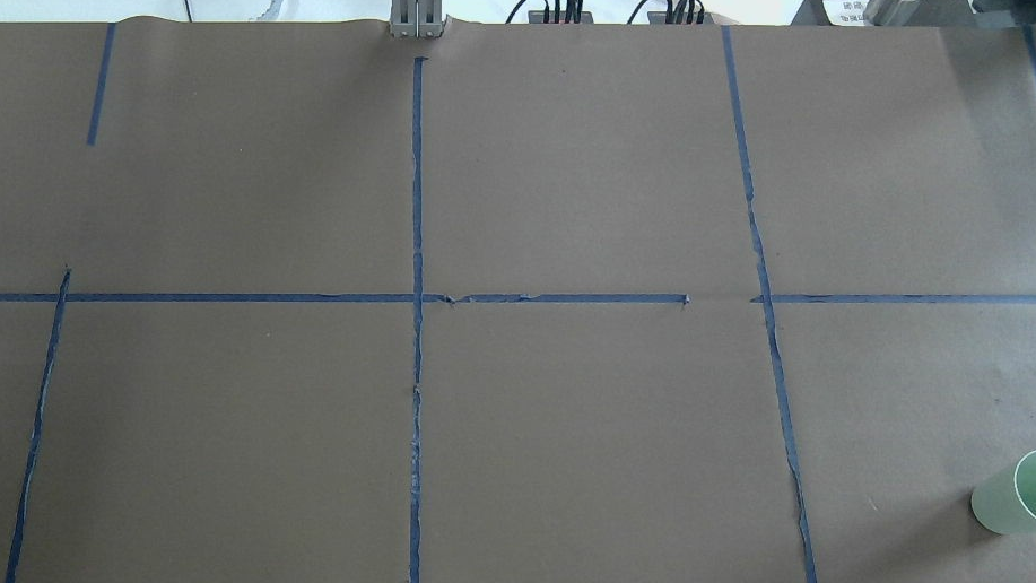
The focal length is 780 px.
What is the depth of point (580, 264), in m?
0.913
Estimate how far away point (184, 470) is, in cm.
82.6
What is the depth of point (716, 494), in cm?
82.2
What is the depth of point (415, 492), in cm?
82.0
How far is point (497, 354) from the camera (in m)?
0.877
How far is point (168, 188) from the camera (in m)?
0.944
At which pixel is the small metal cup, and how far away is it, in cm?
(888, 7), 107.4 cm
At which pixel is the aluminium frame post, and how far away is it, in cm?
(415, 11), 99.0 cm
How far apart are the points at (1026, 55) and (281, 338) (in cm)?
103.2
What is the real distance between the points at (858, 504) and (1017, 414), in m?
0.217
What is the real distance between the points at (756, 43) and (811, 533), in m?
0.645
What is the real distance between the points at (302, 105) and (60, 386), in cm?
45.0
